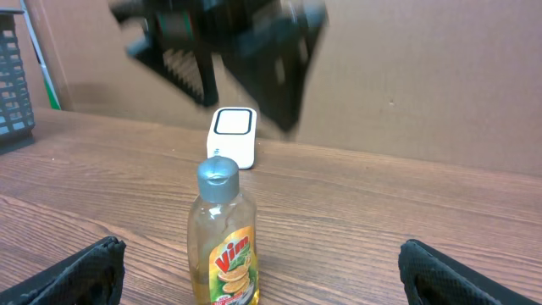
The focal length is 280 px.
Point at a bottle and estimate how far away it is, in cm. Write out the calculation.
Location: (223, 258)
Edge pixels: (188, 231), (255, 229)
Size in pixels = √((255 - 188)² + (231 - 229)²) = 67 px
Real size ≈ 5.5 cm
Depth = focal length · real size / size in pixels = 280 · 5.5 / 67 = 23.0 cm
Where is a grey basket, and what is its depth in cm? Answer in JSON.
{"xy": [15, 107], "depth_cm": 57.5}
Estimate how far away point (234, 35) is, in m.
0.13
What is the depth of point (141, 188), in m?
0.47
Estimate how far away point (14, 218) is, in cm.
39.6
